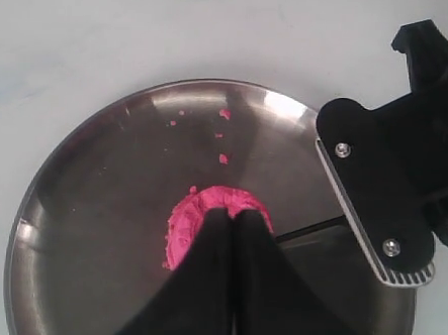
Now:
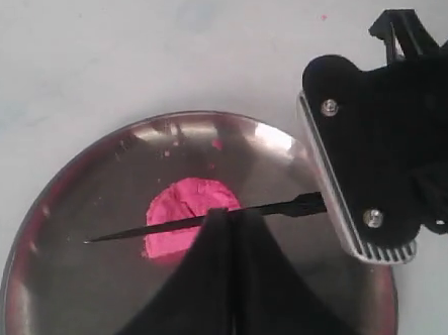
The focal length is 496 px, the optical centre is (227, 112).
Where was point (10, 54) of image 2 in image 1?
[7, 23]
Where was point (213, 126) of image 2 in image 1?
[221, 94]
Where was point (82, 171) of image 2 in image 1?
[86, 141]
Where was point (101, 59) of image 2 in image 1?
[102, 27]
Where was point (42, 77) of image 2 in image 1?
[42, 46]
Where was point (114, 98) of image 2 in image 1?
[117, 67]
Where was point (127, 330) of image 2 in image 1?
on the gripper
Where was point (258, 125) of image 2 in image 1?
[268, 93]
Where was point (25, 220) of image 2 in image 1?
[29, 191]
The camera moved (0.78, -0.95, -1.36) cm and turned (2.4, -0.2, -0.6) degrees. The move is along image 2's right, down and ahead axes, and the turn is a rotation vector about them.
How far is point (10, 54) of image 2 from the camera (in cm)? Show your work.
Same point in image 1: (7, 23)
Lens distortion: small
Corrected for the turn = (7, 23) rotated by (-2.4, 0.2, 0.6) degrees = (11, 42)
Parallax in y = 42 - 54 = -12 px
Pixels from centre = 42 - 112 = -70 px
Depth = (focal length * move down - pixels from centre * move ahead) / parallax = (496 * (-0.95) - (-70) * (-1.36)) / (-12) = (-471.2 - 95.2) / (-12) = -566.4 / (-12) = 47.2 cm
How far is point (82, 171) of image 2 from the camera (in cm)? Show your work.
Same point in image 1: (86, 141)
Lens distortion: small
Corrected for the turn = (86, 141) rotated by (-2.4, 0.2, 0.6) degrees = (87, 160)
Parallax in y = 160 - 171 = -11 px
Pixels from centre = 160 - 112 = 48 px
Depth = (focal length * move down - pixels from centre * move ahead) / parallax = (496 * (-0.95) - 48 * (-1.36)) / (-11) = (-471.2 - (-65.28)) / (-11) = -405.92 / (-11) = 36.9 cm
